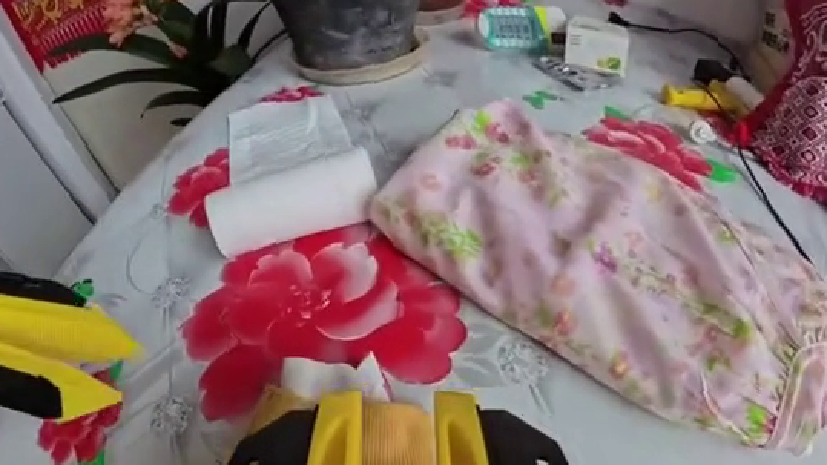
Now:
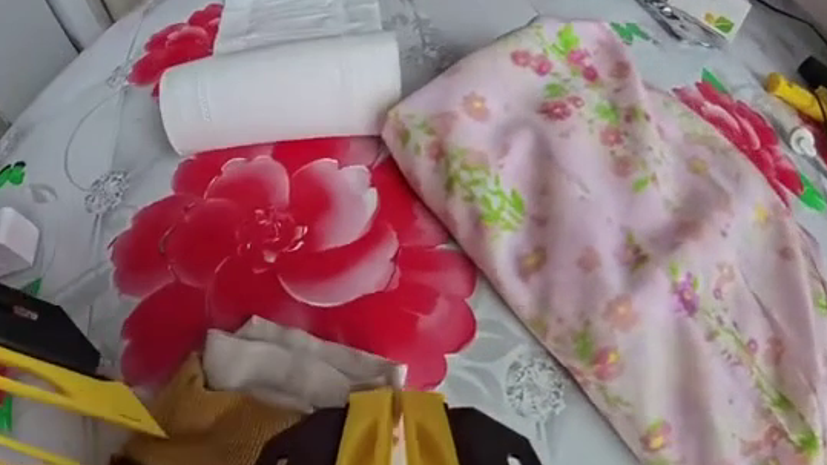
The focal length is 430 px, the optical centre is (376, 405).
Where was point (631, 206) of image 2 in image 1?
[551, 215]
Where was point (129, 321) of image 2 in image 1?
[204, 377]
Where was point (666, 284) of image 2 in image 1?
[589, 256]
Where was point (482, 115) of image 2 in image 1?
[435, 186]
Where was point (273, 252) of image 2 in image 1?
[308, 311]
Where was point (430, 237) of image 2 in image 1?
[420, 279]
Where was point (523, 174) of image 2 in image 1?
[472, 216]
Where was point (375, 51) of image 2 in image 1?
[351, 161]
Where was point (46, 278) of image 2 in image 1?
[128, 359]
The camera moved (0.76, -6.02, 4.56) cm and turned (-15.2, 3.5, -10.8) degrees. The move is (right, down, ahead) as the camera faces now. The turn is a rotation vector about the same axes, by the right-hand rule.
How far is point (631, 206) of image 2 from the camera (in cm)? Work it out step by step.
In image 1: (551, 215)
Lens distortion: too large to triangulate
Depth ~ 13.9 cm
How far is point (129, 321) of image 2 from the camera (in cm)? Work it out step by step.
In image 1: (204, 377)
Lens distortion: too large to triangulate
Depth ~ 17.7 cm
